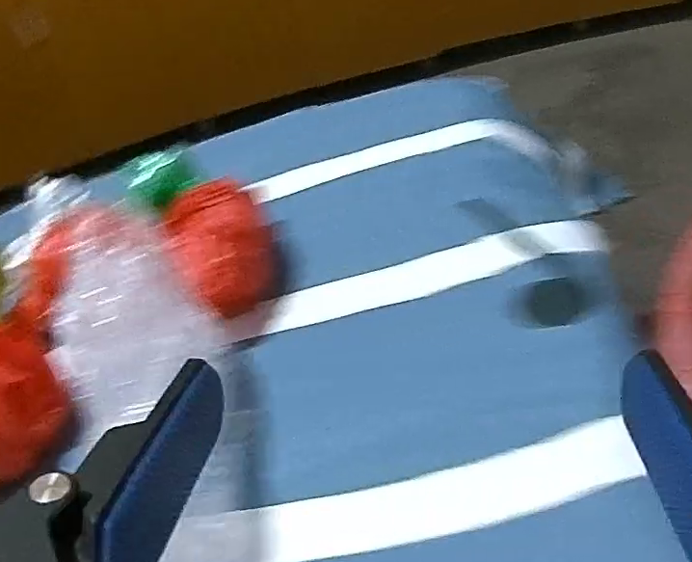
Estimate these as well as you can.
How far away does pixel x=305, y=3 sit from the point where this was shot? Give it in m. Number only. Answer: 1.48
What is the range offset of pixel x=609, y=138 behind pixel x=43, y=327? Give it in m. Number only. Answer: 0.85
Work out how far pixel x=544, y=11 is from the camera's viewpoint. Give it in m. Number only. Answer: 1.50
